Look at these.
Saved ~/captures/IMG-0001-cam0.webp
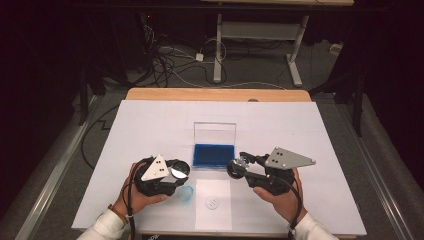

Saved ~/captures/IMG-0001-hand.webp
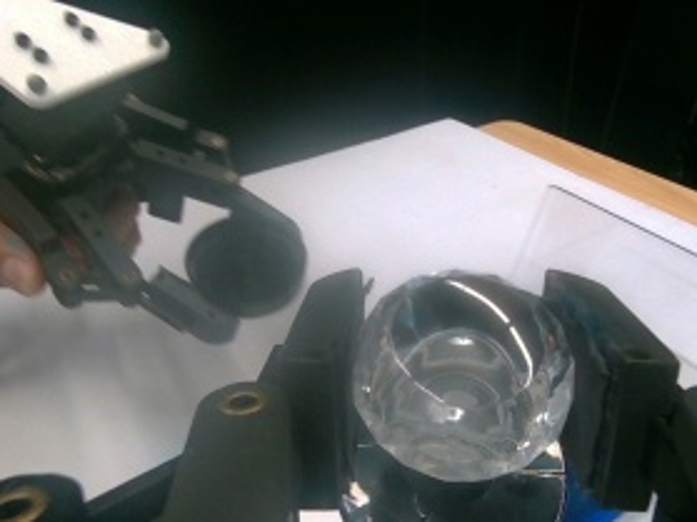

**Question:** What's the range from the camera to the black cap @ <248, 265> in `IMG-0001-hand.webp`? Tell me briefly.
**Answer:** Looks like 240 millimeters.

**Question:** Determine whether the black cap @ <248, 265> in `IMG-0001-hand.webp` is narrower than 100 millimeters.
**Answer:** Yes

